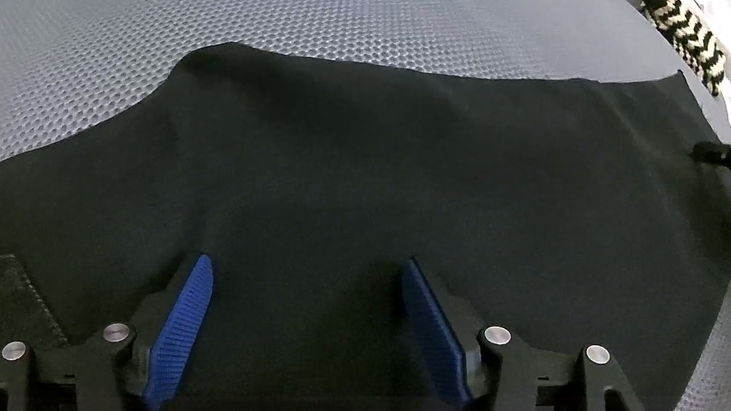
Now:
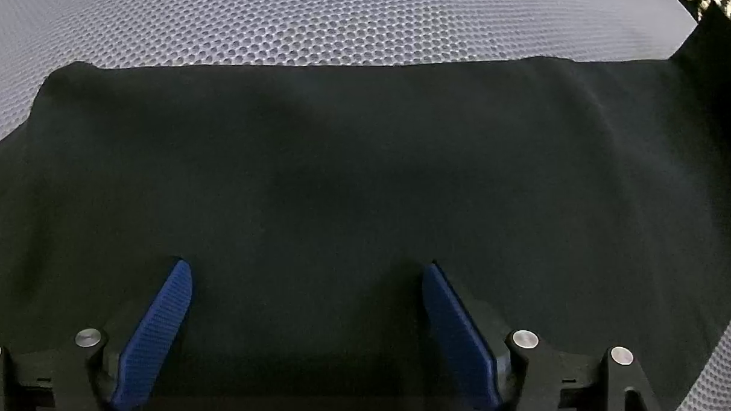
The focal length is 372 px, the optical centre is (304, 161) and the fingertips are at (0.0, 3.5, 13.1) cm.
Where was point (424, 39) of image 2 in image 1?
[459, 60]
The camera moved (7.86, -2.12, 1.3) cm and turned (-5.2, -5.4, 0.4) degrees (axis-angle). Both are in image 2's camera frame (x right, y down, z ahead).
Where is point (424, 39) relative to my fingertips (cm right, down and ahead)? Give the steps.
Match in image 1: (459, 60)
Lens distortion: too large to triangulate
Depth: about 18.5 cm
Right of the camera: about 6.4 cm
Down from the camera: about -6.6 cm
Offset = (right, down, depth) - fingertips = (6.4, -6.6, 18.5) - (0.0, 3.5, 13.1) = (6.4, -10.1, 5.4) cm
Would closing now pinch that exact spot? no
